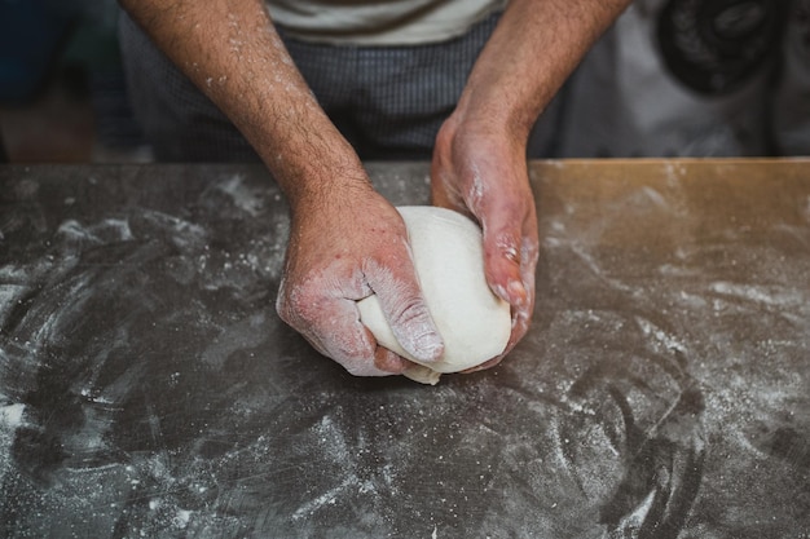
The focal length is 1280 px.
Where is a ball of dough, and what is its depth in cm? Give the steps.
Pixel: (448, 294)
Endpoints: (435, 207), (458, 370)
Apparent span = sqrt((458 - 435)^2 + (370 - 207)^2) = 165 px
True span: about 12.5 cm
Depth = focal length * true span / apparent span = 1280 * 12.5 / 165 = 97.0 cm
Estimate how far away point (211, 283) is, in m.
1.07
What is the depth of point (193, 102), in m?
1.28
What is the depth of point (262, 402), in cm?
98.5
